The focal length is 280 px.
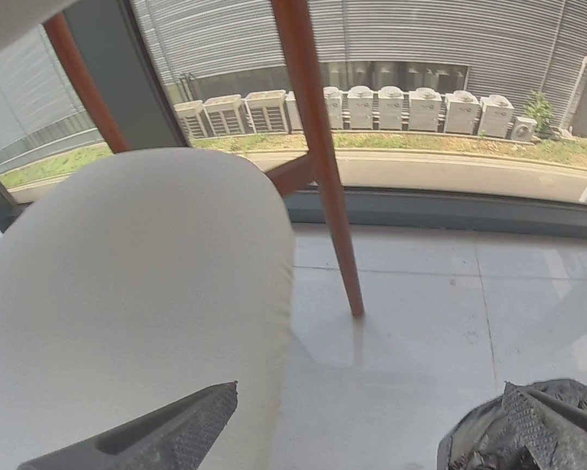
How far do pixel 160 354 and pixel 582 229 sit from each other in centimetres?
90.8

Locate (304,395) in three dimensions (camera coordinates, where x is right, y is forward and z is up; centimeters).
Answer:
(1.0, 48.7, -30.2)

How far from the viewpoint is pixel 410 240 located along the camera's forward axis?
2.166 ft

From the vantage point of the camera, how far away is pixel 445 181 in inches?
25.63

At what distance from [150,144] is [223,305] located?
654 mm

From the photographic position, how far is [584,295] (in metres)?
0.433

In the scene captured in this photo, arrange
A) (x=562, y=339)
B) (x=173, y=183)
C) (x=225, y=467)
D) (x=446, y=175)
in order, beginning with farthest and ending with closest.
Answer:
(x=446, y=175) > (x=562, y=339) > (x=173, y=183) > (x=225, y=467)

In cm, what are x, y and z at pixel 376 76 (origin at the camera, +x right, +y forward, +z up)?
(15.6, 52.3, 32.9)

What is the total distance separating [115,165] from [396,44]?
1.671 ft

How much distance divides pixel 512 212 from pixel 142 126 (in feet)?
3.049

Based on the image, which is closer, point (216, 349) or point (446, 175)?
point (216, 349)

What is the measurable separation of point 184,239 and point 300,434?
0.446 m

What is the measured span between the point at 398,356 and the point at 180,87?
78.7 cm

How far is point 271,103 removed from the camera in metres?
0.634

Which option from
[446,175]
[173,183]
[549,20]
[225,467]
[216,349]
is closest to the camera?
[225,467]

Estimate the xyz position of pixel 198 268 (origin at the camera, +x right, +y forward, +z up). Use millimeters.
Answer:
(-55, 163, -19)

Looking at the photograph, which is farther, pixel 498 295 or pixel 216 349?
pixel 498 295

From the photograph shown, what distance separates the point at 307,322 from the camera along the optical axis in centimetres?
58.7

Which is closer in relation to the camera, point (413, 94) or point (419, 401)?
point (419, 401)

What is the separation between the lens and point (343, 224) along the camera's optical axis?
35.4cm

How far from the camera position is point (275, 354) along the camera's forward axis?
0.456 feet

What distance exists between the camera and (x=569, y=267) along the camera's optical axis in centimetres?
48.9

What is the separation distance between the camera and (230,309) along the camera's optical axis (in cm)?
14.5
